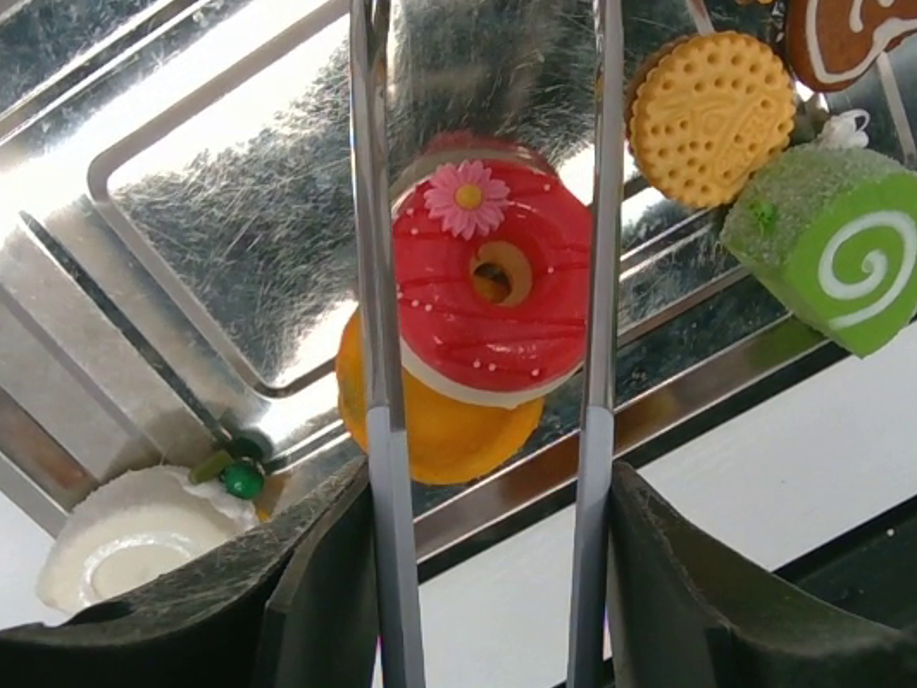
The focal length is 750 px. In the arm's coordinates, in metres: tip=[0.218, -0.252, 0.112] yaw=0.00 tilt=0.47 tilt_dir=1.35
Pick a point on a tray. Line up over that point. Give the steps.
Tray: pixel (68, 214)
Spot straight below the gripper: (486, 372)
Gap right in the picture ≈ -0.119 m
Gap up in the picture ≈ 0.034 m
Picture right, in the arm's axes = (cos(yaw), sin(yaw)) = (cos(0.00), sin(0.00)) = (1.000, 0.000)
Picture up, in the arm's axes = (-sin(yaw), cos(yaw)) = (0.000, 1.000)
Move = gap right * picture right + gap up * picture up = -0.119 * (1.000, 0.000) + 0.034 * (0.000, 1.000) = (-0.119, 0.034) m
Goal = tip + move = (0.218, -0.252) + (-0.119, 0.034) = (0.099, -0.218) m
Length of the move = sqrt((-0.119)^2 + 0.034^2) = 0.124 m
Lined up to begin with (within 0.02 m)? 0.124 >= 0.02, so no
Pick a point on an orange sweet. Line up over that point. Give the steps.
Orange sweet: pixel (464, 435)
Spot straight below the gripper: (486, 372)
Gap right in the picture ≈ -0.006 m
Gap up in the picture ≈ -0.025 m
Picture right, in the arm's axes = (cos(yaw), sin(yaw)) = (cos(0.00), sin(0.00)) = (1.000, 0.000)
Picture up, in the arm's axes = (-sin(yaw), cos(yaw)) = (0.000, 1.000)
Move = gap right * picture right + gap up * picture up = -0.006 * (1.000, 0.000) + (-0.025) * (0.000, 1.000) = (-0.006, -0.025) m
Goal = tip + move = (0.218, -0.252) + (-0.006, -0.025) = (0.212, -0.277) m
Length of the move = sqrt((-0.006)^2 + (-0.025)^2) = 0.026 m
Lined up to begin with (within 0.02 m)? 0.026 >= 0.02, so no
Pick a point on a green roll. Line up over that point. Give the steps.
Green roll: pixel (833, 231)
Spot straight below the gripper: (486, 372)
Gap right in the picture ≈ 0.094 m
Gap up in the picture ≈ 0.032 m
Picture right, in the arm's axes = (cos(yaw), sin(yaw)) = (cos(0.00), sin(0.00)) = (1.000, 0.000)
Picture up, in the arm's axes = (-sin(yaw), cos(yaw)) = (0.000, 1.000)
Move = gap right * picture right + gap up * picture up = 0.094 * (1.000, 0.000) + 0.032 * (0.000, 1.000) = (0.094, 0.032) m
Goal = tip + move = (0.218, -0.252) + (0.094, 0.032) = (0.312, -0.220) m
Length of the move = sqrt(0.094^2 + 0.032^2) = 0.099 m
Lined up to begin with (within 0.02 m)? 0.099 >= 0.02, so no
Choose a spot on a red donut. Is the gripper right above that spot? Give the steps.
Red donut: pixel (493, 225)
Spot straight below the gripper: (486, 372)
Gap right in the picture ≈ 0.004 m
Gap up in the picture ≈ 0.035 m
Picture right, in the arm's axes = (cos(yaw), sin(yaw)) = (cos(0.00), sin(0.00)) = (1.000, 0.000)
Picture up, in the arm's axes = (-sin(yaw), cos(yaw)) = (0.000, 1.000)
Move = gap right * picture right + gap up * picture up = 0.004 * (1.000, 0.000) + 0.035 * (0.000, 1.000) = (0.004, 0.035) m
Goal = tip + move = (0.218, -0.252) + (0.004, 0.035) = (0.222, -0.217) m
Length of the move = sqrt(0.004^2 + 0.035^2) = 0.035 m
Lined up (within 0.02 m)? 0.035 >= 0.02, so no
